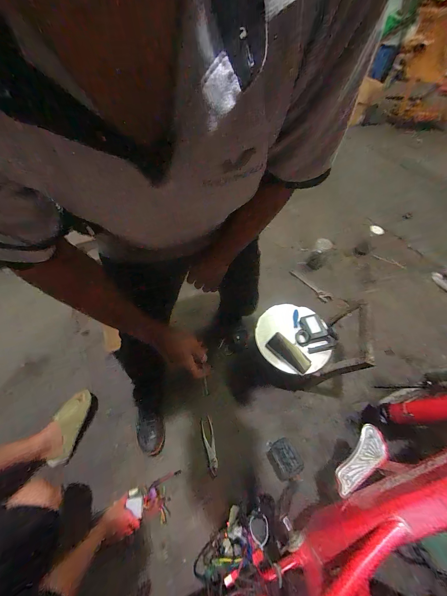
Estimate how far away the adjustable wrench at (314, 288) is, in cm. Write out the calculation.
Edge pixels: (289, 272), (331, 301)
Physical size parallel to the image plane ≈ 29.2 cm
Apparent size = sqrt((331 - 289)^2 + (301 - 272)^2) = 51 px
Focal length ≈ 220 px
Depth = focal length * physical size / apparent size = 220 * 29.2 / 51 = 126.0 cm
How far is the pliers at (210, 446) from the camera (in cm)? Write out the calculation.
Edge pixels: (205, 416), (213, 476)
Physical size parallel to the image plane ≈ 22.6 cm
Apparent size = sqrt((213 - 205)^2 + (476 - 416)^2) = 61 px
Depth = focal length * physical size / apparent size = 220 * 22.6 / 61 = 81.5 cm
